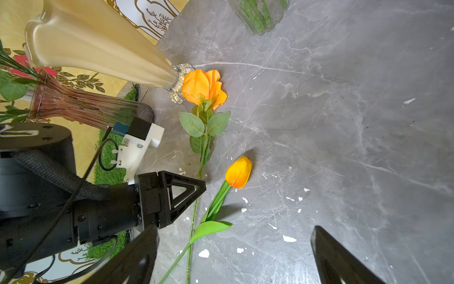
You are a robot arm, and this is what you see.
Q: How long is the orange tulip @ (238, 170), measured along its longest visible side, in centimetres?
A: It comes to about 4.4 centimetres.
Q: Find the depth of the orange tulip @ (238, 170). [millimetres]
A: I'd estimate 228 millimetres.
